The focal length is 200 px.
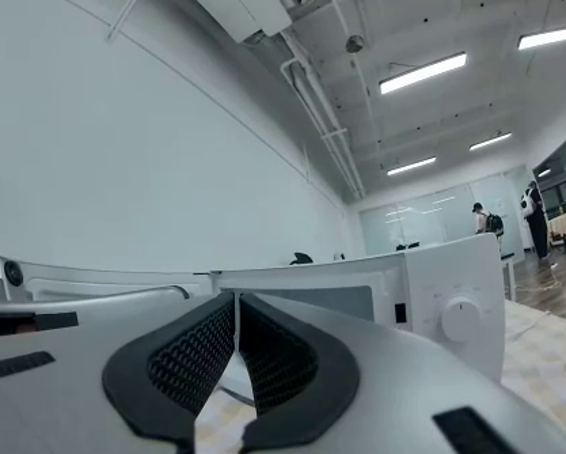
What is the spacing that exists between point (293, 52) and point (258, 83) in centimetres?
62.1

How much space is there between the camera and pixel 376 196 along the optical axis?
572.9 cm

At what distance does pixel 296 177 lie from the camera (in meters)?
2.401

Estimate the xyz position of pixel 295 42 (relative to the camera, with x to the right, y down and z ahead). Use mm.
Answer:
(207, -1741, 1534)

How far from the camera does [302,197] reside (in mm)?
2421

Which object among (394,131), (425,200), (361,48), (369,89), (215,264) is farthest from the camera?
(425,200)

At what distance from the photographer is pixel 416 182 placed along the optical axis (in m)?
5.200

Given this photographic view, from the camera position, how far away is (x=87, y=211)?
1.589 feet

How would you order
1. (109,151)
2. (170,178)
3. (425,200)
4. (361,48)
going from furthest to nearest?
(425,200) > (361,48) > (170,178) > (109,151)

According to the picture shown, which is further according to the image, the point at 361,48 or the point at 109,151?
the point at 361,48

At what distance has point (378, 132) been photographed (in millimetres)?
4059

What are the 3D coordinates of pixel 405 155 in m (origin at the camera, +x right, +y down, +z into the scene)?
(3.223, -1.714, 4.919)

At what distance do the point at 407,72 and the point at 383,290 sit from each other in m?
2.838

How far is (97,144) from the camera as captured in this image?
512mm

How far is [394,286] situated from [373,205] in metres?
6.078

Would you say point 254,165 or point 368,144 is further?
point 368,144

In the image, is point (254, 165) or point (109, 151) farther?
point (254, 165)

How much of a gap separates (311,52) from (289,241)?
2.550m

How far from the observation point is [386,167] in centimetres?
523.1

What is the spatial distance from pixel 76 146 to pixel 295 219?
1.869 metres

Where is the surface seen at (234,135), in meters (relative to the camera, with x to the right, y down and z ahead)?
(-0.343, -0.671, 1.373)

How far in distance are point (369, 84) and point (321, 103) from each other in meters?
1.385

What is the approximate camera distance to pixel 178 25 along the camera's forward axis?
94.8cm
